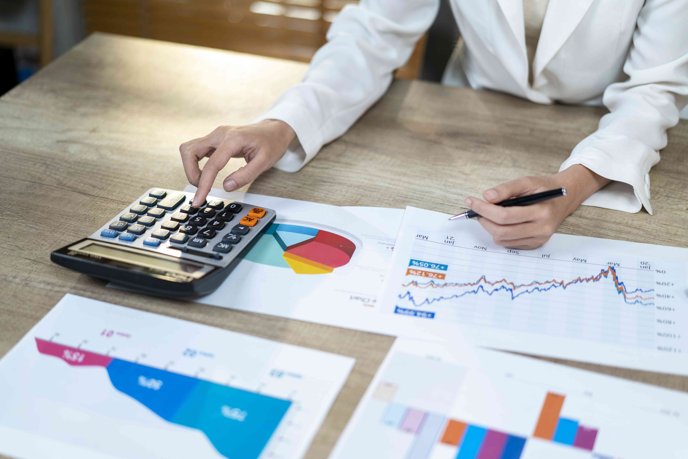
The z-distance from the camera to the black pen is 65.5 cm.
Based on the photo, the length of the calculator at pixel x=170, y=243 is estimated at 18.6 cm.
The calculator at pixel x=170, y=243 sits 63.0 cm from the camera.
